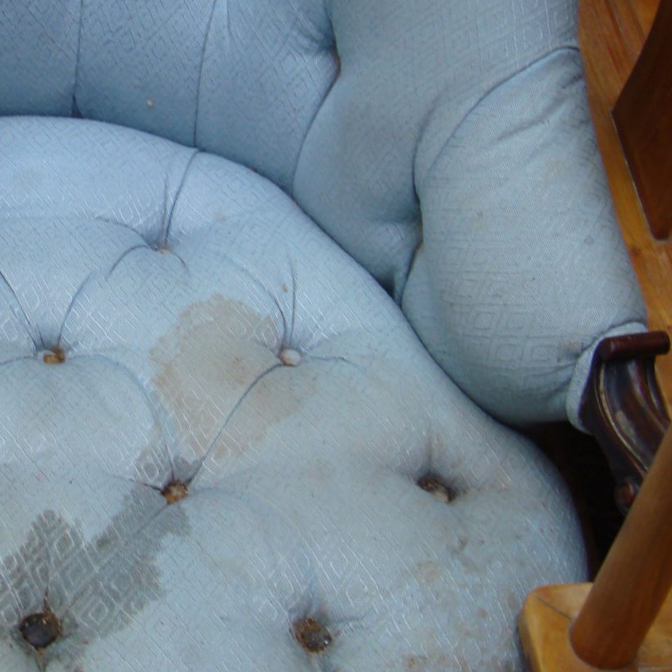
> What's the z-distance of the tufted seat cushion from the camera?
roughly 4.0ft
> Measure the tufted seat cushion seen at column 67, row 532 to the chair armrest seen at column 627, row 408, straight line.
roughly 1.0ft
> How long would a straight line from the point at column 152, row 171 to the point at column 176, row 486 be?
roughly 0.8ft
